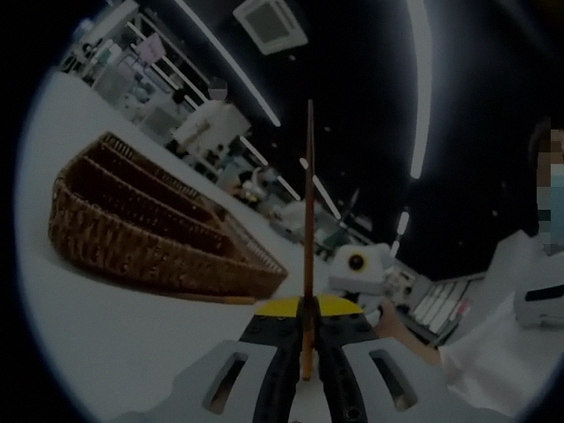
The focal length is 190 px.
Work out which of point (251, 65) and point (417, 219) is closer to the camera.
Of point (417, 219) and point (251, 65), the one nearer the lens is point (251, 65).
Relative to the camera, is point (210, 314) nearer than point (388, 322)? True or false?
True.
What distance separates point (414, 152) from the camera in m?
Point (414, 152) has a depth from the camera of 2.15 meters.
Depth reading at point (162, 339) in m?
Judging by eye, point (162, 339) is 0.08 meters from the camera.
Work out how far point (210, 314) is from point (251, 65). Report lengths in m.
Measured in 3D, the distance from point (210, 314) to point (251, 65) is 3.36 meters.
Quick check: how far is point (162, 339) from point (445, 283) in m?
The straight-line distance between point (162, 339) and point (445, 283) is 5.91 meters.
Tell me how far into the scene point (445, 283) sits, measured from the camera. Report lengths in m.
Looking through the camera, point (445, 283) is about 3.82 meters away.
